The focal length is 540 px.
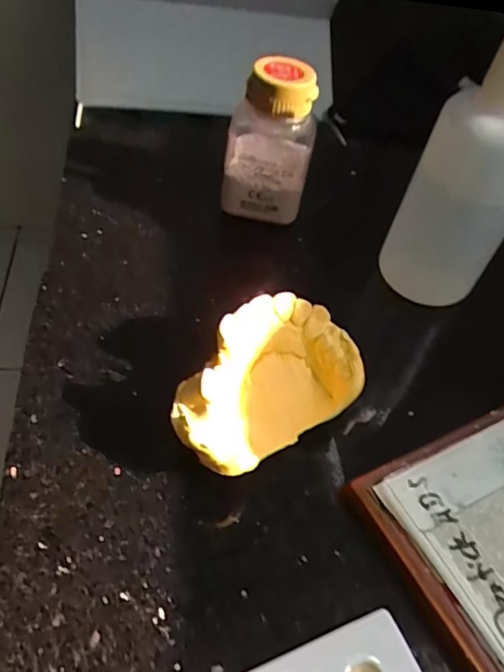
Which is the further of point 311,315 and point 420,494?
point 311,315

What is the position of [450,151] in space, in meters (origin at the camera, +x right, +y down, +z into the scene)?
(0.079, -0.073, 0.216)

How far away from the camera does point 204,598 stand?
163 millimetres

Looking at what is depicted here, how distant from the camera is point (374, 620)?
15.7 cm

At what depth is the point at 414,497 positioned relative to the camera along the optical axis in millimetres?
181

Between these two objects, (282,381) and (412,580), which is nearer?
(412,580)

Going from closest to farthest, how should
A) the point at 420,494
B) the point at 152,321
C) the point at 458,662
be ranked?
the point at 458,662 → the point at 420,494 → the point at 152,321

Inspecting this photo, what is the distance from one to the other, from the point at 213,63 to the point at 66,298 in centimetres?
35.9

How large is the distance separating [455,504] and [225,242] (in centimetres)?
16.7

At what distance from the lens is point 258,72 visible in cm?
23.4

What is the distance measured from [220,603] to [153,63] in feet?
1.309

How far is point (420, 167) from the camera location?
22.9 centimetres

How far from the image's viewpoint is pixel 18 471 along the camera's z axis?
0.597ft

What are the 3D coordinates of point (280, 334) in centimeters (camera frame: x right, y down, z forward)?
(1.1, -0.1, 20.3)

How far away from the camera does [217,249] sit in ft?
0.915

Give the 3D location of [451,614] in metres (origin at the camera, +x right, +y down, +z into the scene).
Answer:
(0.060, 0.084, 0.164)

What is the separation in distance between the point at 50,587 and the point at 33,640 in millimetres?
14

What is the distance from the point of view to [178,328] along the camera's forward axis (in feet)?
0.792

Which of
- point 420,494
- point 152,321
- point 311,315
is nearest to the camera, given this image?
point 420,494

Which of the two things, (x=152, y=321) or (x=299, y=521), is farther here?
(x=152, y=321)

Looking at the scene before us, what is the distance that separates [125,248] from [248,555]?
15.5 centimetres

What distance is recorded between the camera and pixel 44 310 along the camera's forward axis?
230 mm
